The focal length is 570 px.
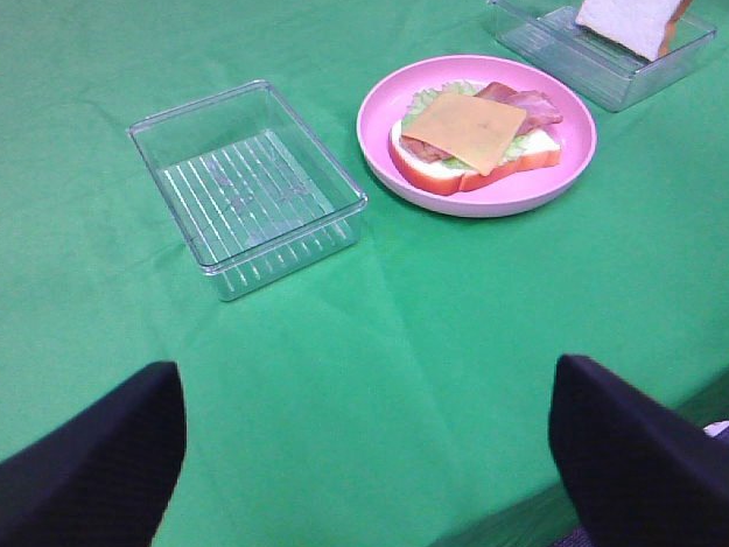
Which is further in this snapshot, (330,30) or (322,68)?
(330,30)

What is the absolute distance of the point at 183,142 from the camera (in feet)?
1.72

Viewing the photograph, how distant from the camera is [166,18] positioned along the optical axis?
698 mm

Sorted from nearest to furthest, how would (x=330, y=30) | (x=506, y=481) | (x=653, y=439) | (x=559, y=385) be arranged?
(x=653, y=439), (x=559, y=385), (x=506, y=481), (x=330, y=30)

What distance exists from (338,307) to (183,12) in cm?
48.9

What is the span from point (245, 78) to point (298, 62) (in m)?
0.06

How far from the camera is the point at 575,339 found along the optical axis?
0.41 meters

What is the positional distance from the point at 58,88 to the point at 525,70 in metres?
0.49

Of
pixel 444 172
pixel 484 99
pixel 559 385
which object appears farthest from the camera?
pixel 484 99

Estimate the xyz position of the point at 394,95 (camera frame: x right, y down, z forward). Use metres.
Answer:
(0.030, -0.175, 0.557)

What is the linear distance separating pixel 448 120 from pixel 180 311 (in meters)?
0.28

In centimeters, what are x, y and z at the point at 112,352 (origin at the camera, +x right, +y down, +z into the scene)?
(-17.7, 5.6, 41.1)

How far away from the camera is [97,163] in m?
0.54

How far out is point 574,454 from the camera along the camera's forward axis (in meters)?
0.11

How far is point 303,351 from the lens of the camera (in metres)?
0.41

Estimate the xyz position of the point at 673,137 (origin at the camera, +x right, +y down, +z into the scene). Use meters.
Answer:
(0.289, -0.128, 0.538)

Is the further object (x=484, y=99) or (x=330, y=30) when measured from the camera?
(x=330, y=30)

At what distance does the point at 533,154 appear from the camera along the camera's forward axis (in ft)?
1.63

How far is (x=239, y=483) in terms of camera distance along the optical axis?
0.35 metres

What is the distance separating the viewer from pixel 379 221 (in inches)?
18.98

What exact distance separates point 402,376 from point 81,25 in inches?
23.76

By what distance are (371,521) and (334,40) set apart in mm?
522

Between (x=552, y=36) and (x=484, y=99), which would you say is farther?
(x=552, y=36)
